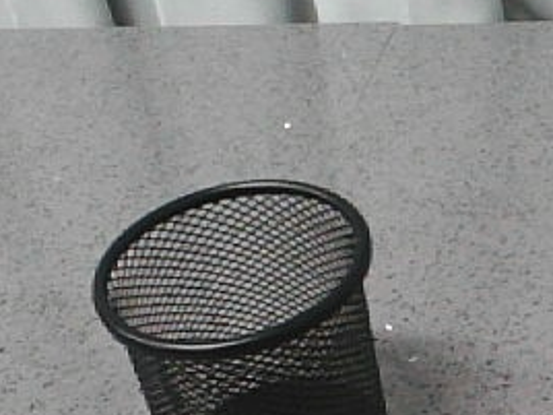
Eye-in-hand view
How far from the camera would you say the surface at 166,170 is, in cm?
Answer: 57.9
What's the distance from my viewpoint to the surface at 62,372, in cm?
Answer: 44.6
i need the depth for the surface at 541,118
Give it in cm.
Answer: 55.0
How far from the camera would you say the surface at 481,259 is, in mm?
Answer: 455
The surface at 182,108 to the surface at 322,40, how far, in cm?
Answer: 11.2
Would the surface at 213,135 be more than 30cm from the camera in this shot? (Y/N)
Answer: Y
